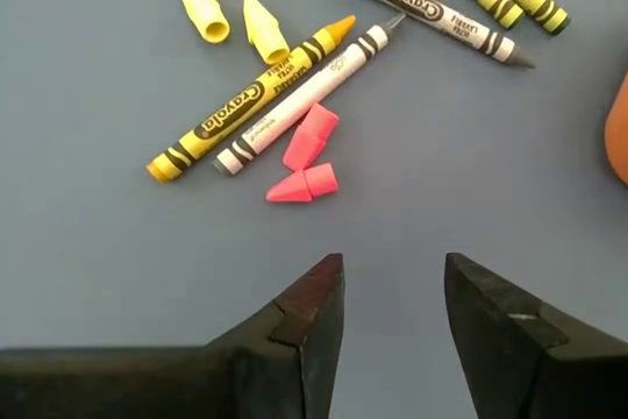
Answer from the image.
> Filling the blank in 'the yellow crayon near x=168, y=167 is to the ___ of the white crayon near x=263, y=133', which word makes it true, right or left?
left
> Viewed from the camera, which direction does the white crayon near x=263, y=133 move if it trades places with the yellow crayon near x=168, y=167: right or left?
left
